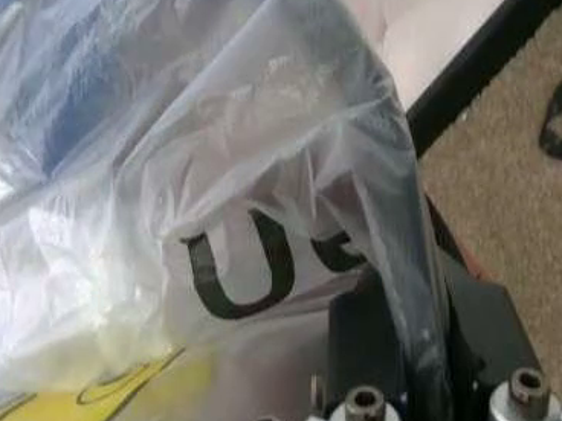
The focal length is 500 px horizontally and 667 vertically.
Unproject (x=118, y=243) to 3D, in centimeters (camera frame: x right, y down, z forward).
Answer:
(-3.9, 0.6, 12.9)

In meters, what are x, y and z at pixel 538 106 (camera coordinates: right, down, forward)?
(0.239, -0.074, 0.442)

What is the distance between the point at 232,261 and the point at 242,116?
1.00 inches

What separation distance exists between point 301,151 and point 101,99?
0.06 metres

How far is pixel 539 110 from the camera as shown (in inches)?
17.30

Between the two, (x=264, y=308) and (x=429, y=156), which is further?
(x=429, y=156)

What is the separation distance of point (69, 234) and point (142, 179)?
26 millimetres

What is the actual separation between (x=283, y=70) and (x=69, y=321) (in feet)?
0.24

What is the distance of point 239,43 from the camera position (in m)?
0.12

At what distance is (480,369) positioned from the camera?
0.09m

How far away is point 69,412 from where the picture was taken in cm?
12.8

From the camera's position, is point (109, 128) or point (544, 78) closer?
point (109, 128)

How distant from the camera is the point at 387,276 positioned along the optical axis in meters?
0.10

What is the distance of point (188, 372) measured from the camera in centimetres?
12.6

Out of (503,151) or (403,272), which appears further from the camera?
(503,151)

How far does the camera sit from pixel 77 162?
140mm

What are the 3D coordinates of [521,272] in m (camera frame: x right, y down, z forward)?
(0.216, 0.041, 0.421)

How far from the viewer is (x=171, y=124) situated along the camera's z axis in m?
0.12

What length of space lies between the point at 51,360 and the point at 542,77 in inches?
17.67

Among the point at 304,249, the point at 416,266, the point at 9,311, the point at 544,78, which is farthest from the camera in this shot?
the point at 544,78

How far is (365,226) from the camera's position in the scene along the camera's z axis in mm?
103

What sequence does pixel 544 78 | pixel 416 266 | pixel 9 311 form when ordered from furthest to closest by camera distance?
pixel 544 78, pixel 9 311, pixel 416 266
